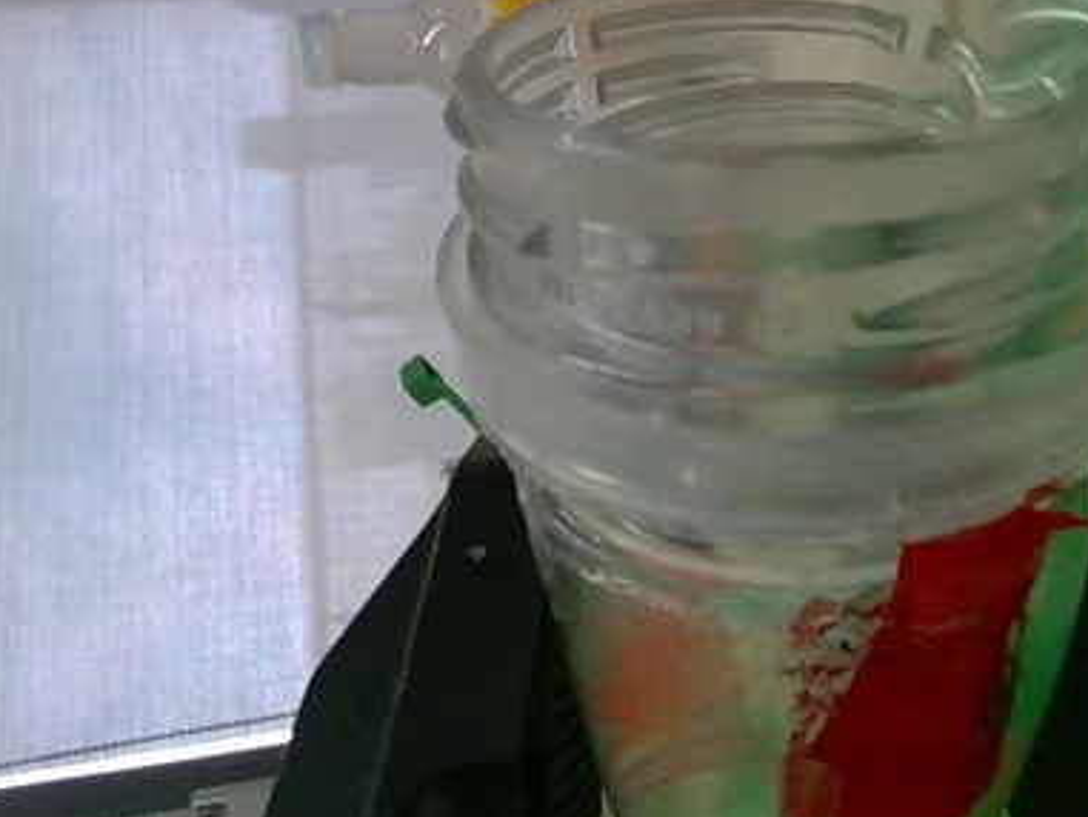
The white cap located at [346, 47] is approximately 3.7 cm in width.
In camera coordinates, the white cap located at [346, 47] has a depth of 55.8 cm.
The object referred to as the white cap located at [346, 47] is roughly 5.7 cm long.
